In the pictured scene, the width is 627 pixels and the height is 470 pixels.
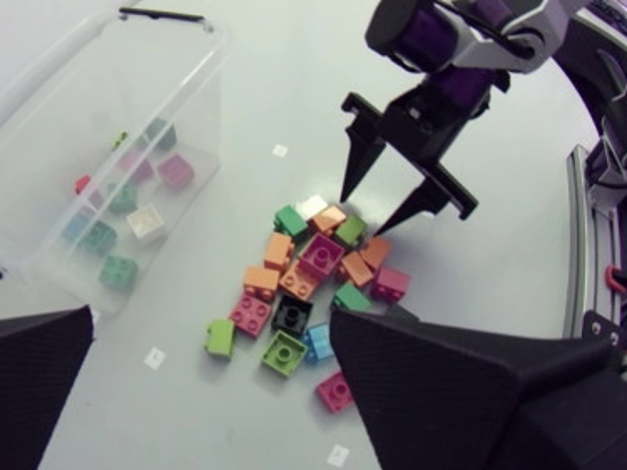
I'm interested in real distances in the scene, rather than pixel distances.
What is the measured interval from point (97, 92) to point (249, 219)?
0.235m

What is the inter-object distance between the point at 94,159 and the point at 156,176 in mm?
170

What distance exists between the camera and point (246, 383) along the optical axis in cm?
33.1

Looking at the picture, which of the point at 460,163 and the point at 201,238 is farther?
the point at 460,163

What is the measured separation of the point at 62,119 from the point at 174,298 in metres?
0.234

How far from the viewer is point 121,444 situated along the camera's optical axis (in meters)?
0.285

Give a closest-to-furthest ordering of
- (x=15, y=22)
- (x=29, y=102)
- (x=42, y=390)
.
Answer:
(x=42, y=390)
(x=29, y=102)
(x=15, y=22)

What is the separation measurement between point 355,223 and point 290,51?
344 mm

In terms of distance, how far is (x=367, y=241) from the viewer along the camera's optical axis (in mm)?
413

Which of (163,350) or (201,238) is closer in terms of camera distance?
(163,350)

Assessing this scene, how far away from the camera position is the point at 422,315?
1.250ft

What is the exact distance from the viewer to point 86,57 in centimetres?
32.9

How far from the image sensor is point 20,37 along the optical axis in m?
0.432

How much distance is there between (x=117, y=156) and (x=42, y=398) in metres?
0.205

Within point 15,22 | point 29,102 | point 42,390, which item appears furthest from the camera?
point 15,22

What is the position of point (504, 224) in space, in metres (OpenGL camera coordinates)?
(0.248, 0.010, -0.444)

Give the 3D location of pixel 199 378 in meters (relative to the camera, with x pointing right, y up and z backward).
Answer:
(-0.101, -0.137, -0.327)

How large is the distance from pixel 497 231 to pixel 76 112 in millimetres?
520

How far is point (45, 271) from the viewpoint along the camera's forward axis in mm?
188

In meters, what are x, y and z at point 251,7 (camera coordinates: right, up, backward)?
(-0.096, 0.441, -0.637)

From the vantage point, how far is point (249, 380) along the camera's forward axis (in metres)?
0.333

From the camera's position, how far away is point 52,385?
59 mm
